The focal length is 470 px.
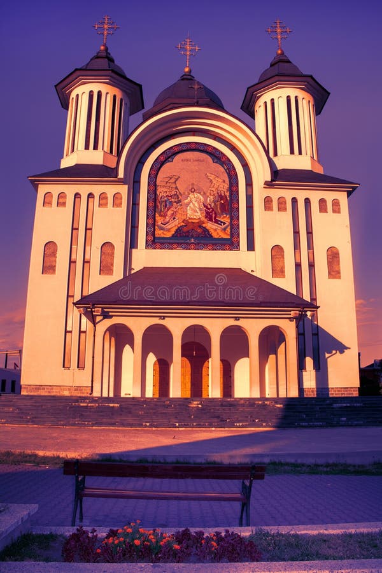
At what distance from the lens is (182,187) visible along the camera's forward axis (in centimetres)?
2375

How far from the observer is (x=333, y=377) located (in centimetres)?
2147

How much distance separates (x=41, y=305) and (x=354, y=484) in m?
17.0

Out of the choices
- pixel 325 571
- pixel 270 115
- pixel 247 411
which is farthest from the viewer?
pixel 270 115

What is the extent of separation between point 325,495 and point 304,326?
15139mm

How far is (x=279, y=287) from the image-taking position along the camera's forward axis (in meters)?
21.2

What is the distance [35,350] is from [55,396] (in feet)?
13.9

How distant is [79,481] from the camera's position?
538cm

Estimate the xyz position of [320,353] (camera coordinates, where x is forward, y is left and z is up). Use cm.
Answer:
(2161, -594, -305)

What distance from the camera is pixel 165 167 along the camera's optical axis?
2417 cm

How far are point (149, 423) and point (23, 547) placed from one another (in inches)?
447

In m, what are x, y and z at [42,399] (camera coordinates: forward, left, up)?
(17.28, 5.42, -4.14)

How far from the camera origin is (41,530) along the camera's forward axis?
175 inches

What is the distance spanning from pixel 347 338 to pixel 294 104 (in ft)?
45.6

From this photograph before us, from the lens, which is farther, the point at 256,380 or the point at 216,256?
the point at 216,256

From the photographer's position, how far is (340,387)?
21422 millimetres

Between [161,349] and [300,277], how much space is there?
748 cm

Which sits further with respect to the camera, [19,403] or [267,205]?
[267,205]

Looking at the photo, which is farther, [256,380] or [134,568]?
[256,380]

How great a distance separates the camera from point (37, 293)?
71.4ft

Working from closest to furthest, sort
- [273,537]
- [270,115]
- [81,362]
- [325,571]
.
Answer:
[325,571]
[273,537]
[81,362]
[270,115]

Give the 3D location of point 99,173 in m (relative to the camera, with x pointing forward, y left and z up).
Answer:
(23.89, 4.63, 5.72)

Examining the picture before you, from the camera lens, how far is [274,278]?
2241cm
